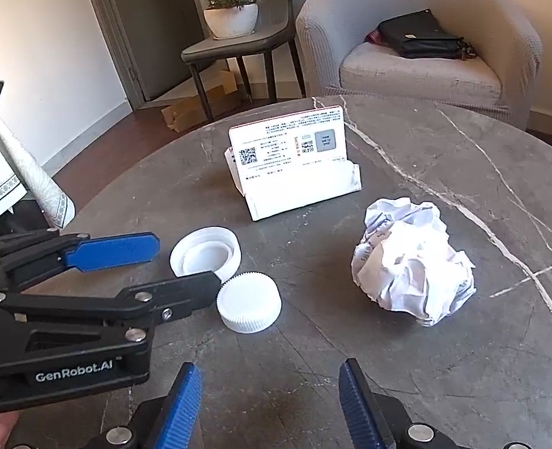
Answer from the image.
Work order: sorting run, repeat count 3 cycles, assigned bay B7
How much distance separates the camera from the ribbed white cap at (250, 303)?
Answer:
Roughly 6.4 in.
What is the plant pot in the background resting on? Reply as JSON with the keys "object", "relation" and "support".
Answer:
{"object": "plant pot", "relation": "on", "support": "dark chair"}
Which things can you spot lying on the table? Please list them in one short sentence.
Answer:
There are two white caps, a crumpled ball of white paper and a white printed item with QR codes.
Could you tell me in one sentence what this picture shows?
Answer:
A gripper with black and blue parts reaches over a dark grey, marble-patterned table holding a few small white items, with chairs in the background.
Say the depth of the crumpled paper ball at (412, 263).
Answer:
I'd say 5.3 in.
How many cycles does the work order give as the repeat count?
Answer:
3 cycles
